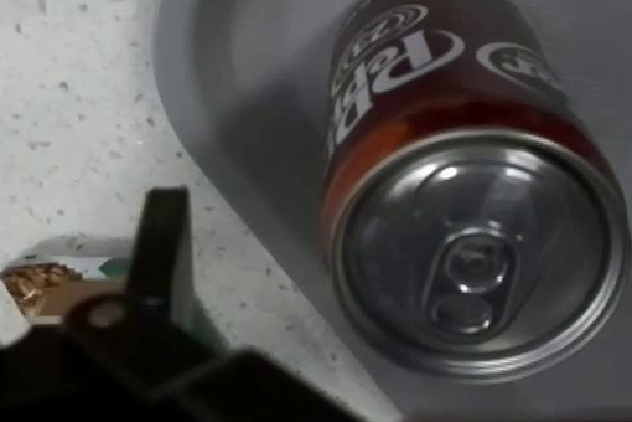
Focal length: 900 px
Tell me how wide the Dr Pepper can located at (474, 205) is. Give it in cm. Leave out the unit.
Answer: 5.2
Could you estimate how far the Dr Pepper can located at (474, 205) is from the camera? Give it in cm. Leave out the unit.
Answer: 16.0
